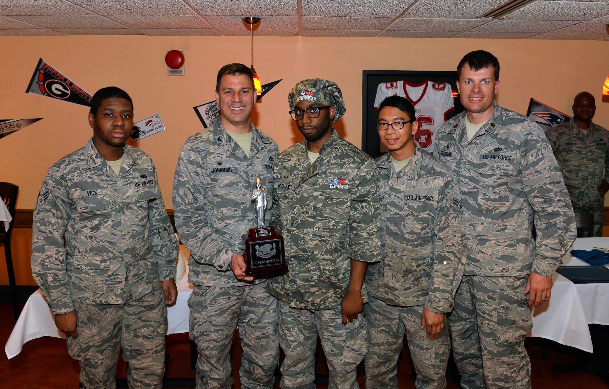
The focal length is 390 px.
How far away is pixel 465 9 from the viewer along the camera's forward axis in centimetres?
316

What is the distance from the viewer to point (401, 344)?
217 centimetres

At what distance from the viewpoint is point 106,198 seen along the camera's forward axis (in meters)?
2.05

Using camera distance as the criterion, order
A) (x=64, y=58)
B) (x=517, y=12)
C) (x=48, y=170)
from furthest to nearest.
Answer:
(x=64, y=58) → (x=517, y=12) → (x=48, y=170)

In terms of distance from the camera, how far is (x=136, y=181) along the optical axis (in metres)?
2.16

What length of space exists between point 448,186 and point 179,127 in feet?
10.5

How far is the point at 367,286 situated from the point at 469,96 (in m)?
1.20

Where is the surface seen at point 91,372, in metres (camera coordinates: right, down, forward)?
(-1.14, 0.96, 2.09)

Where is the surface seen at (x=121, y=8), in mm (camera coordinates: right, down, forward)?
(-1464, -1486, 3109)

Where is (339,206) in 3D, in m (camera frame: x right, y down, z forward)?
(0.18, 0.06, 1.98)

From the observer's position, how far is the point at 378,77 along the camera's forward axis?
431cm

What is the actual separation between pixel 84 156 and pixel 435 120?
3554 mm

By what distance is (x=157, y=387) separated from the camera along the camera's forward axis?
228 cm

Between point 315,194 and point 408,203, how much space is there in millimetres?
495

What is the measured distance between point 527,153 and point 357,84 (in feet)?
8.27

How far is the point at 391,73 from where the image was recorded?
14.0 ft

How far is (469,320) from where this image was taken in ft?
7.61

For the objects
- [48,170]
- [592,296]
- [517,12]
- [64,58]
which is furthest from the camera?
[64,58]

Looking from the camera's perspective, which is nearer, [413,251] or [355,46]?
[413,251]

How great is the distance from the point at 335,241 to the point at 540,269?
1.12m

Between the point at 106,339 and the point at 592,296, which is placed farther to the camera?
the point at 592,296

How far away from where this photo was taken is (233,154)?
214 centimetres

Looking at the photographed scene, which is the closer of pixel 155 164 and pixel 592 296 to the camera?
pixel 592 296
